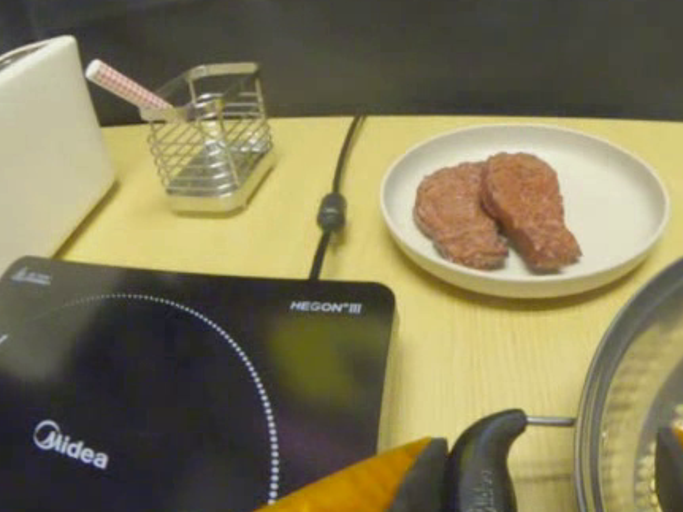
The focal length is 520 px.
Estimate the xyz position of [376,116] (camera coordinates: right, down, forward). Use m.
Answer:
(0.033, -0.172, 0.543)

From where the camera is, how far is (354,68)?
20.45 inches

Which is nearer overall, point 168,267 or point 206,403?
point 206,403

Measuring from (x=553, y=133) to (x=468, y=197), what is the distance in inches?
4.29

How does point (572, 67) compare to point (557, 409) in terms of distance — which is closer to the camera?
point (557, 409)

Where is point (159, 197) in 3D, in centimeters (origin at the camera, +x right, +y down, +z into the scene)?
(-18.0, -5.5, 46.5)

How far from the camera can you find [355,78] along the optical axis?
52.7cm

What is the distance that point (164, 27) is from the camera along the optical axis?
52.3 centimetres

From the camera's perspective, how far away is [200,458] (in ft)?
0.613

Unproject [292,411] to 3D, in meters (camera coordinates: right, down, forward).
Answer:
(-0.025, 0.070, 0.200)

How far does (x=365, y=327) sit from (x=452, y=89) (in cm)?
38.5

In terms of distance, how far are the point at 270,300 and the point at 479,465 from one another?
143 millimetres

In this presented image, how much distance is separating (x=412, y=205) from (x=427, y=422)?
0.200 metres

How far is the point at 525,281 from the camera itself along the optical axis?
0.268 metres

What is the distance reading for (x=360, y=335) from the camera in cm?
22.7

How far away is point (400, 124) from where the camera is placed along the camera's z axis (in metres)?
0.518

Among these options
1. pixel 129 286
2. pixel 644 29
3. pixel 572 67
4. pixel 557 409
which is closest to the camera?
pixel 557 409

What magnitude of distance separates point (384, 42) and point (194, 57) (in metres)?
0.230

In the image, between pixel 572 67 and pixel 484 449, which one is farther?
pixel 572 67

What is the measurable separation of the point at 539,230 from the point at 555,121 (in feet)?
0.808

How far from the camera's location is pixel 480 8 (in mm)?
441

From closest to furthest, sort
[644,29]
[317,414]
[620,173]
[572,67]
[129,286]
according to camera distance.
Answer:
[317,414] < [129,286] < [620,173] < [644,29] < [572,67]

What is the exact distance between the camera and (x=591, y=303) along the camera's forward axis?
0.278 meters
